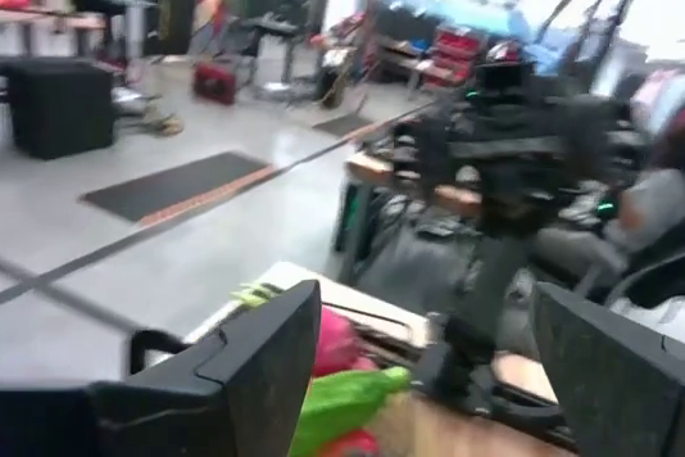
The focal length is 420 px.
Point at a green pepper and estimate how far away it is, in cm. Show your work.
Pixel: (346, 397)
Opposite edges: (327, 376), (358, 428)
Apparent size = √((358 − 327)² + (428 − 376)²) = 61 px
Real size ≈ 7.2 cm
Distance from the camera = focal length × real size ÷ apparent size = 420 × 7.2 ÷ 61 = 49.6 cm
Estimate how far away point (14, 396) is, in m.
0.035
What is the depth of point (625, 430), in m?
0.071
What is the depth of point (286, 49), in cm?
523.3
